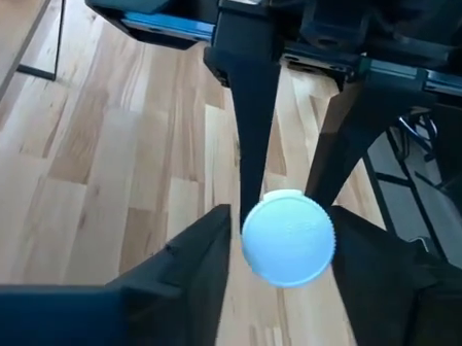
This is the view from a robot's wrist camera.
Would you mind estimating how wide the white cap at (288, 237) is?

~2.6 cm

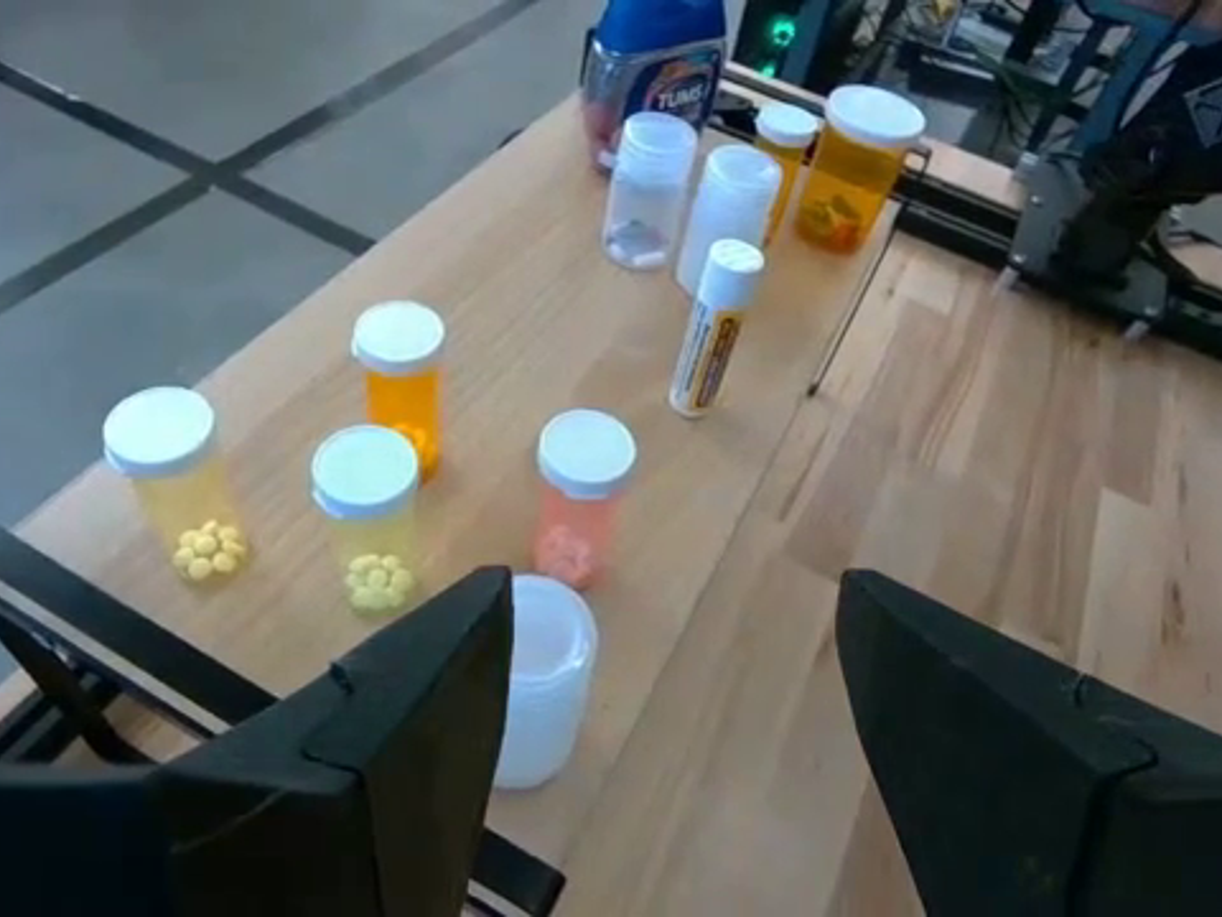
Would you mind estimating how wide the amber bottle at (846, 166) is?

~4.0 cm

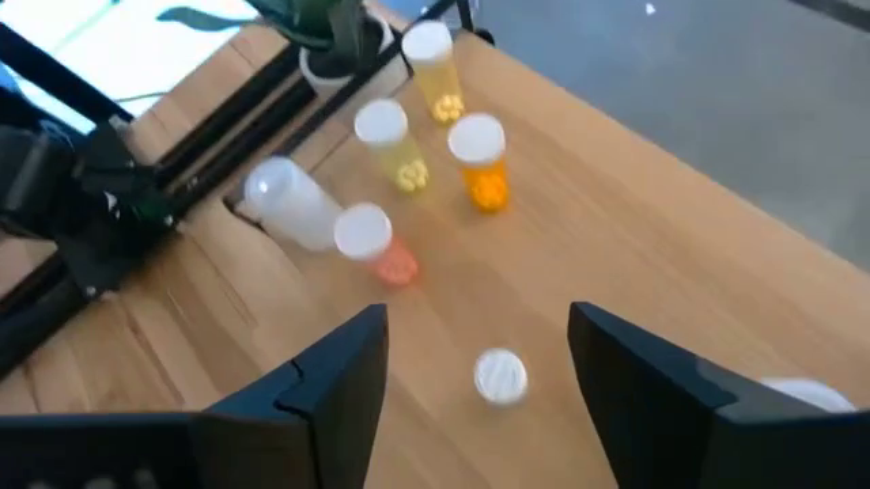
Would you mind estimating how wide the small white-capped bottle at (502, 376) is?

~1.9 cm

